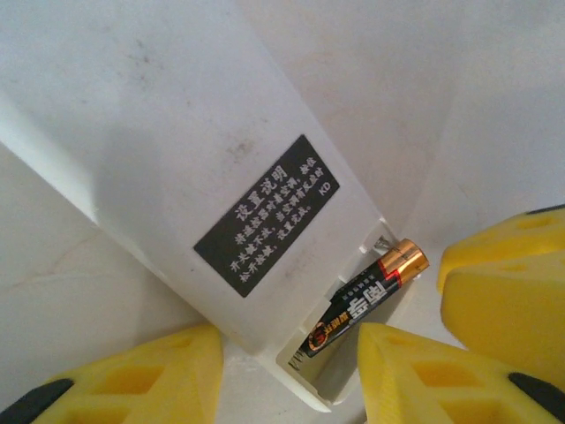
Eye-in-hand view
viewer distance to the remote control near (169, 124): 6.6 centimetres
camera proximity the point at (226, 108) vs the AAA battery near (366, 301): the point at (226, 108)
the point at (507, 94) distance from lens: 16.1 centimetres
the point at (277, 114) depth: 7.9 centimetres
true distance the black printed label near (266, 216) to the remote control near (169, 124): 2.8 centimetres
